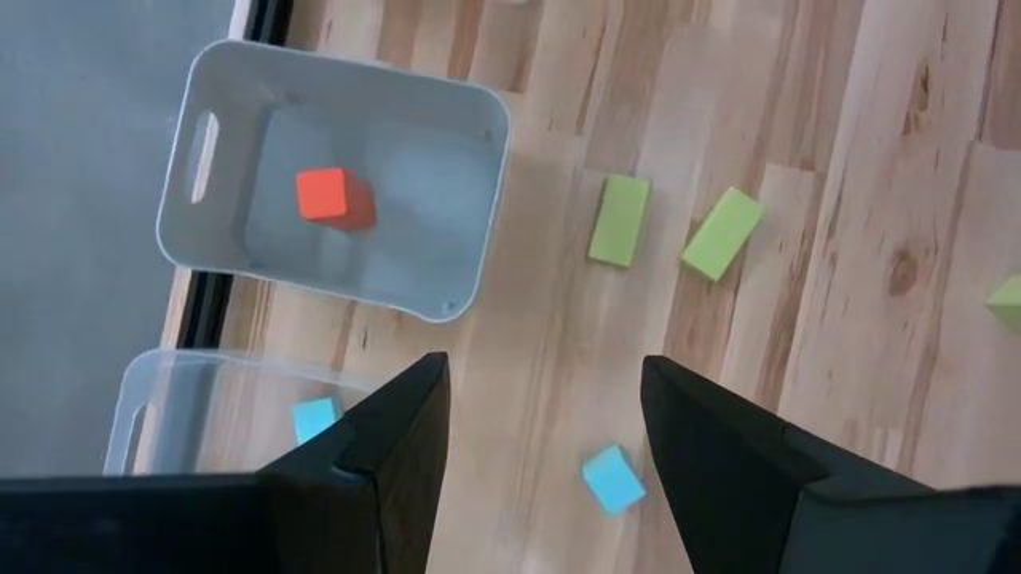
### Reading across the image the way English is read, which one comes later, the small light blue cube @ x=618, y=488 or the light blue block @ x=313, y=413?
The small light blue cube

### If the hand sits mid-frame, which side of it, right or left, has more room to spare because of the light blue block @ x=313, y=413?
Right

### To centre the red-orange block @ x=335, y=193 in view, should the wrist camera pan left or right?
Left

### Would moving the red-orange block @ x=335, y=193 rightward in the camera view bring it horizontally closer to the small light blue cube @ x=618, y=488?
Yes

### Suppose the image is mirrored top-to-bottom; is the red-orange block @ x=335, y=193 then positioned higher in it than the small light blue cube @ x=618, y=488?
No

